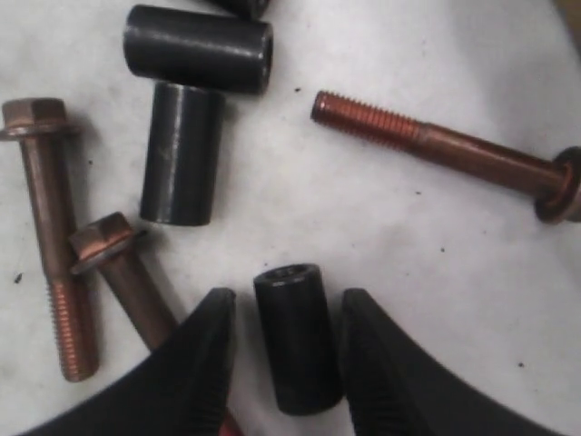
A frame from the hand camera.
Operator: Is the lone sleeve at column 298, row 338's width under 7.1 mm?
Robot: nope
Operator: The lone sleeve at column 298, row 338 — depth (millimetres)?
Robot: 110 mm
